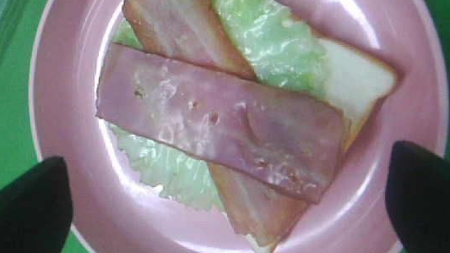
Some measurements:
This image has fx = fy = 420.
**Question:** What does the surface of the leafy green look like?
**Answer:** It looks crinkled and ruffled, with pale and brighter green patches.

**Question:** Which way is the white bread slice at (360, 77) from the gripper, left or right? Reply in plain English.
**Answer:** Pretty sure it's right.

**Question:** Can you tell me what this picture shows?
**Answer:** A pink plate on a green surface holds a slice of bread topped with lettuce and two crossed strips of what looks like bacon or ham, with dark gripper tips at either side.

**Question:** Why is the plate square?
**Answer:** It isn't; the plate is round.

